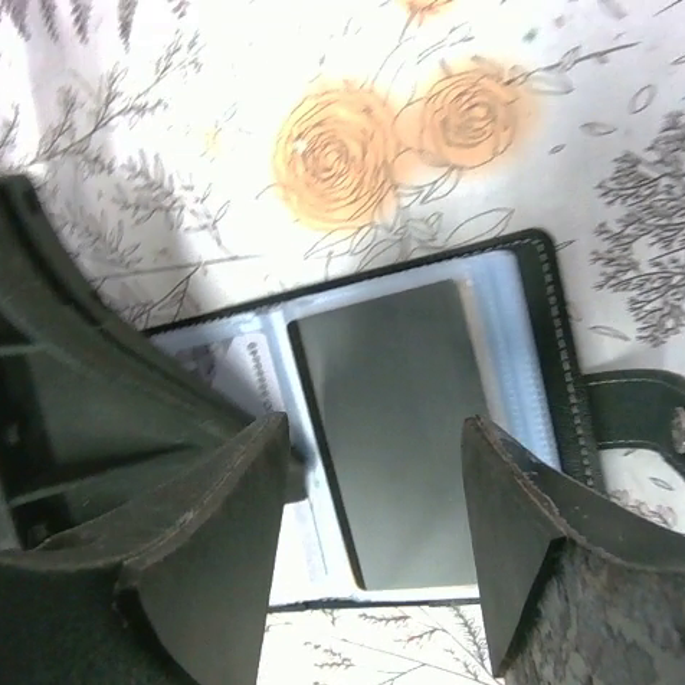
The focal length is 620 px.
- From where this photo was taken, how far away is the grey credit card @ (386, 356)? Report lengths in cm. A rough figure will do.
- approx. 19 centimetres
